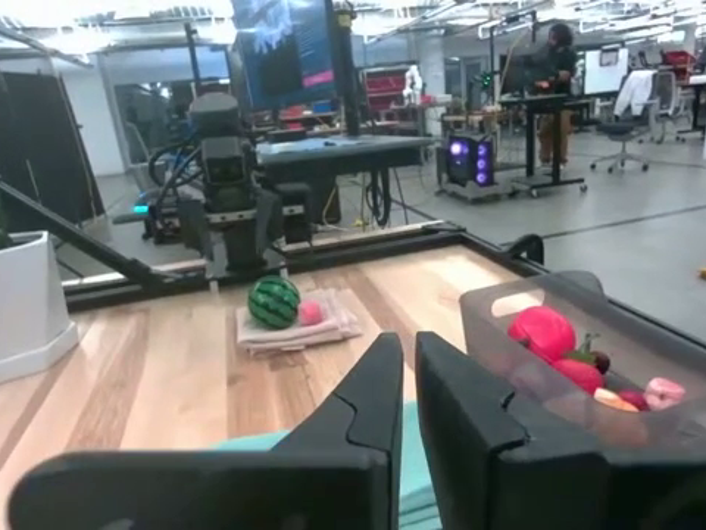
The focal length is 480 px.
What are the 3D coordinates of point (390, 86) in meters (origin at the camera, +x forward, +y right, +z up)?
(4.417, 0.349, 1.656)

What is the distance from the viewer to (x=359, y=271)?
74.4cm

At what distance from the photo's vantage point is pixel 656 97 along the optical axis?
4479 millimetres

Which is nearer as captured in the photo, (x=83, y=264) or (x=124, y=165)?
(x=83, y=264)

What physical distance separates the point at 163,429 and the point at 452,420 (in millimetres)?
398

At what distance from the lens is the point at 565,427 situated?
0.062 m

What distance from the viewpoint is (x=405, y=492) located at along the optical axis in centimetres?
30.3

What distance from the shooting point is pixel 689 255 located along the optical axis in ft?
9.082

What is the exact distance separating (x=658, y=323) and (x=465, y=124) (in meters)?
4.277

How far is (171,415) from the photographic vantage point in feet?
1.408

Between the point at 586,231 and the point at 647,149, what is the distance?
2.780 metres

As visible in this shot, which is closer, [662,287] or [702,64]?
[662,287]

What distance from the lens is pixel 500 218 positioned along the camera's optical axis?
370.3 centimetres

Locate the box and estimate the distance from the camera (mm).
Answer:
[625, 374], 410 mm

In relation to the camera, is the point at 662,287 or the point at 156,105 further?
the point at 156,105

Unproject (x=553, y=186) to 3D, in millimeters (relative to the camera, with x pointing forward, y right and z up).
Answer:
(4413, 1877, 735)

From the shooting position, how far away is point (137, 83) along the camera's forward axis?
407.3 centimetres

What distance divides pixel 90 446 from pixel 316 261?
1.432 ft
